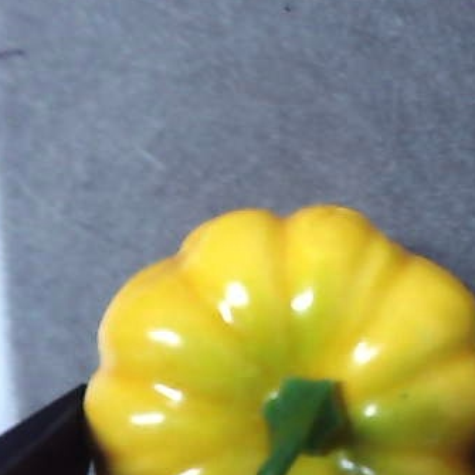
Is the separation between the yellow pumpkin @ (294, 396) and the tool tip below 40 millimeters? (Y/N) Y.
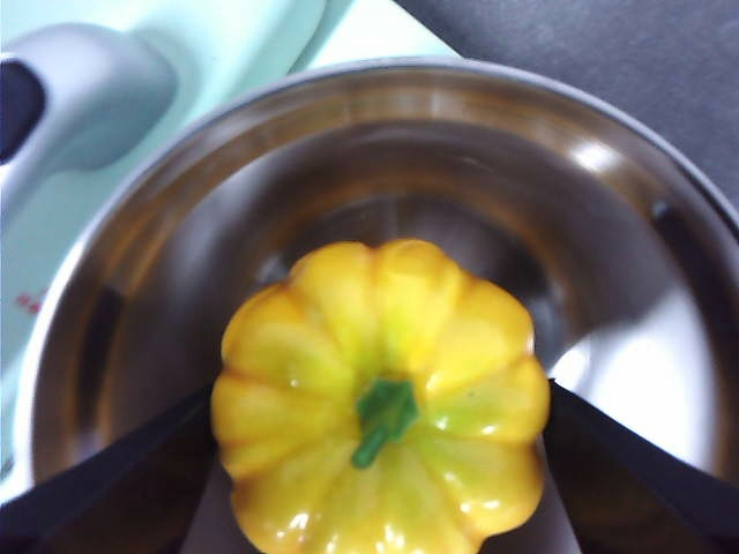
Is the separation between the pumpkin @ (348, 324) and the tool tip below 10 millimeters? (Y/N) N.
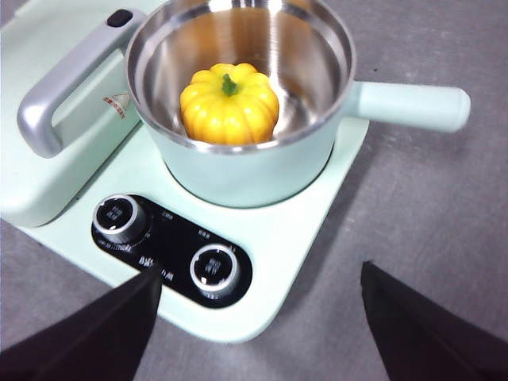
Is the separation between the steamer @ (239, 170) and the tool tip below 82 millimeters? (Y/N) N.
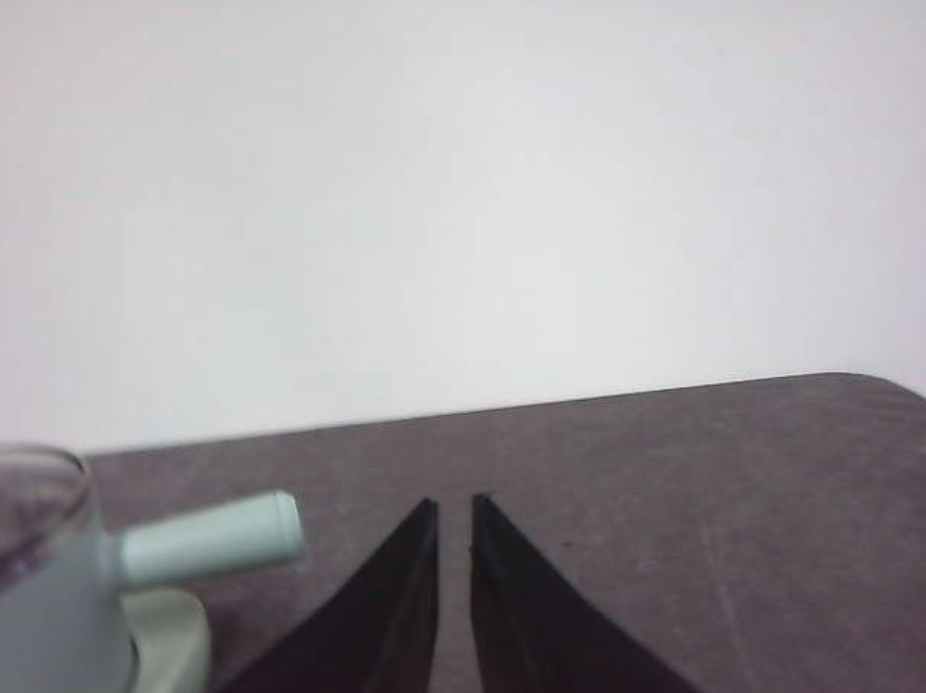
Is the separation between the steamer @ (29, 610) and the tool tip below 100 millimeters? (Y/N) N.
